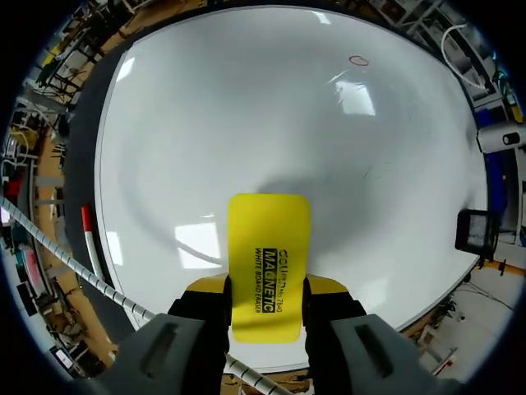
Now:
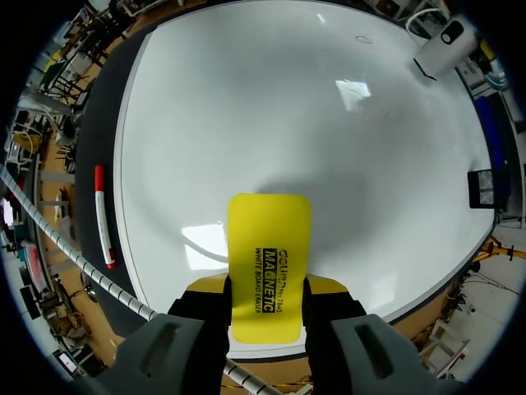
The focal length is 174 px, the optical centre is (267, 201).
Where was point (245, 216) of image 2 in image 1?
moved
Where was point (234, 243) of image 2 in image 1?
moved
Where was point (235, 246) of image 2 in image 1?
moved
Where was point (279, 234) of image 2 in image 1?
moved
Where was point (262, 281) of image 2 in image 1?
moved
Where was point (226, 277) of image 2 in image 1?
on the gripper
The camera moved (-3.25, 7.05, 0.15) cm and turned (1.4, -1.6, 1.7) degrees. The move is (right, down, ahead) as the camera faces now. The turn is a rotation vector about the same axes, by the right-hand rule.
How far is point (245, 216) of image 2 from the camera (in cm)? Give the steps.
In image 1: it moved, so can't triangulate
Estimated depth ≈ 9.3 cm
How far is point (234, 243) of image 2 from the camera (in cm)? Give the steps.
In image 1: it moved, so can't triangulate
Estimated depth ≈ 9.2 cm
